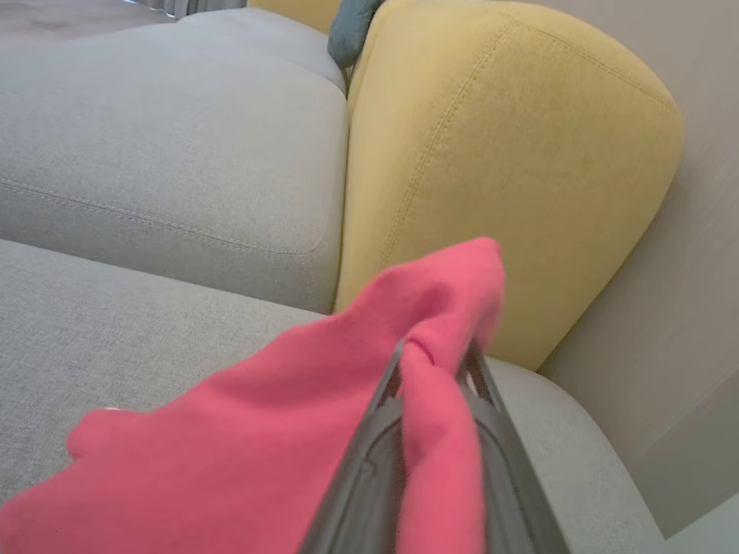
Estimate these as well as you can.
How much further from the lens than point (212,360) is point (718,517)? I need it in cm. ~17.8 cm
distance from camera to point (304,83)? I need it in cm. ~117.8 cm
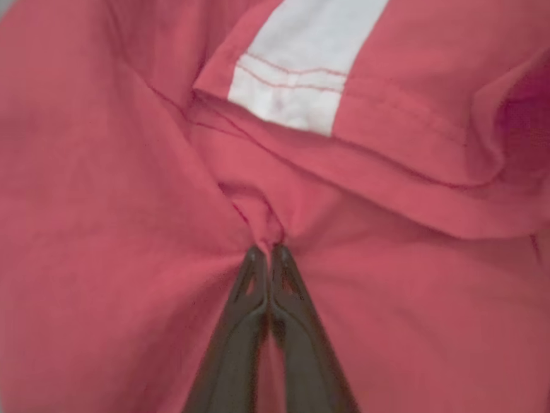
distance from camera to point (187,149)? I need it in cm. ~9.5 cm
